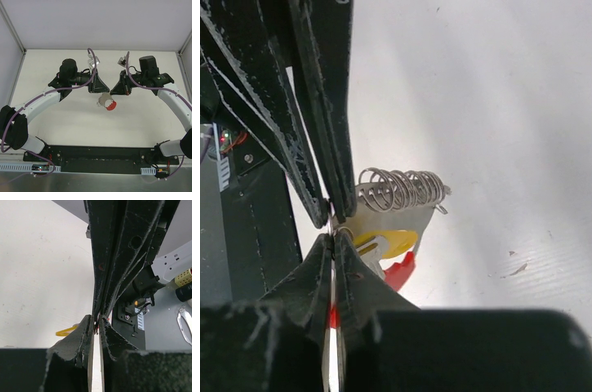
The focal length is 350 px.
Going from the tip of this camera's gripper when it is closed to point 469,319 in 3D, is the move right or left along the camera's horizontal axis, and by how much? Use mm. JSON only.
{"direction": "right", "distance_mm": 33}

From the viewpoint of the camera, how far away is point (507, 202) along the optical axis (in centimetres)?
36.3

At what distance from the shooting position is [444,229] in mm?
380

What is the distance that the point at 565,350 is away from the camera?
33 mm

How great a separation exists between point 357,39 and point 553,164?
1.010 feet

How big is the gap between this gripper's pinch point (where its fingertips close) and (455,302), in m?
0.243

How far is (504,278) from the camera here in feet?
1.141

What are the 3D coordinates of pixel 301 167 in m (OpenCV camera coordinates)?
(-0.034, -0.010, 0.123)

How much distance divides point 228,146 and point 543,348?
593 mm

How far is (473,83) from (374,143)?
5.14 inches

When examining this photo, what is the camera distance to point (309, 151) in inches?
4.90

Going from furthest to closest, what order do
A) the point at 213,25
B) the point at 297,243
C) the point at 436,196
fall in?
the point at 297,243
the point at 436,196
the point at 213,25

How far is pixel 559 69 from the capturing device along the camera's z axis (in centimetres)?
37.5

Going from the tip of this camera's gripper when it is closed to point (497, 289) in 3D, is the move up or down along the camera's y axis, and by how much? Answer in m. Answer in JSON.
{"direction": "down", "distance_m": 0.068}

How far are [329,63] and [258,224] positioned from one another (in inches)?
16.43

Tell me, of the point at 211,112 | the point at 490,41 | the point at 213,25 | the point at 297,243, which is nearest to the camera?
the point at 213,25

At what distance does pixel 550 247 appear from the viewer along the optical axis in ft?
1.114

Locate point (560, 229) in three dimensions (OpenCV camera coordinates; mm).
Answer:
(144, 30, 340)

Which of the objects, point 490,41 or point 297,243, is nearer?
point 490,41

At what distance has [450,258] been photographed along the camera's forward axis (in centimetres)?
37.1

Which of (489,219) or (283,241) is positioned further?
(283,241)

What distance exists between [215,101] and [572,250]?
0.488 meters

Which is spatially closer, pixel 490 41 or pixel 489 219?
pixel 489 219

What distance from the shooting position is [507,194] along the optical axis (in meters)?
0.365

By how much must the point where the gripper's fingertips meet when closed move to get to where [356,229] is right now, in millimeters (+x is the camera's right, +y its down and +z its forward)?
(8, -4, 13)

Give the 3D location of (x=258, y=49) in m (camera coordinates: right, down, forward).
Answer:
(-0.042, -0.046, 0.104)

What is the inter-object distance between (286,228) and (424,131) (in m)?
0.220
